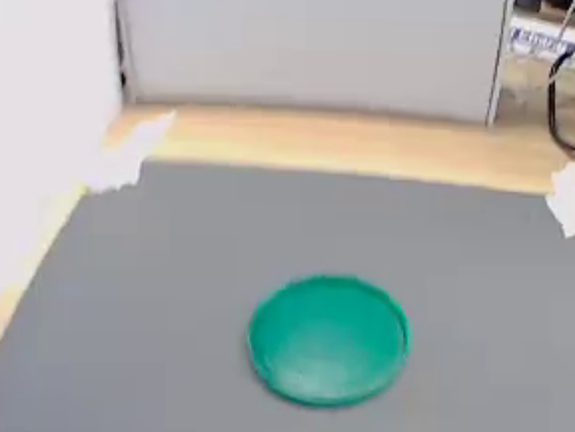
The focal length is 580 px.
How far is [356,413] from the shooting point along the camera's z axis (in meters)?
0.265

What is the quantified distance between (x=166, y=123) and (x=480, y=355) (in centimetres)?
33.1

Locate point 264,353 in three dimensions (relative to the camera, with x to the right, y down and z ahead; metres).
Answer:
(-0.013, 0.071, 0.292)

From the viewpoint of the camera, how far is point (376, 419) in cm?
26.2

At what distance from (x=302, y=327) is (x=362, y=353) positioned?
0.036 metres

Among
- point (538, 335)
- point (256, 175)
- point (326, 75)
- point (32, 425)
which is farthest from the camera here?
point (326, 75)

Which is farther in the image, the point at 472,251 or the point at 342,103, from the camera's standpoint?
the point at 342,103

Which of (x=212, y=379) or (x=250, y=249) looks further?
(x=250, y=249)

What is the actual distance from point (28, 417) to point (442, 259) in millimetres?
277

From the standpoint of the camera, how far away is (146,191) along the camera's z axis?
0.412 m

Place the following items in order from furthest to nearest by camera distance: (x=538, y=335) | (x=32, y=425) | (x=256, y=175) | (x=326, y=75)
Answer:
(x=326, y=75)
(x=256, y=175)
(x=538, y=335)
(x=32, y=425)

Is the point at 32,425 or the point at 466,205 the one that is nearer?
the point at 32,425

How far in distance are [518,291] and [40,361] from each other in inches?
11.64

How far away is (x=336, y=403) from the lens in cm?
26.6

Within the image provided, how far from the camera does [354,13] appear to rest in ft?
1.364

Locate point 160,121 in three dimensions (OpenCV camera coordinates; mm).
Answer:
(-117, -86, 491)

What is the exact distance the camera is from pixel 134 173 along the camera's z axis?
0.430 metres

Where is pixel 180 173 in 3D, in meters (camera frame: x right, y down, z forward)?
(-0.082, -0.033, 0.425)

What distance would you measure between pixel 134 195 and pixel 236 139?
10.0cm

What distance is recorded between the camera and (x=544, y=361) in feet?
0.907

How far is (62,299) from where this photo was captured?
33.2 cm

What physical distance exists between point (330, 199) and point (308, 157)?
55mm

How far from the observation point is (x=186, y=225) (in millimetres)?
380
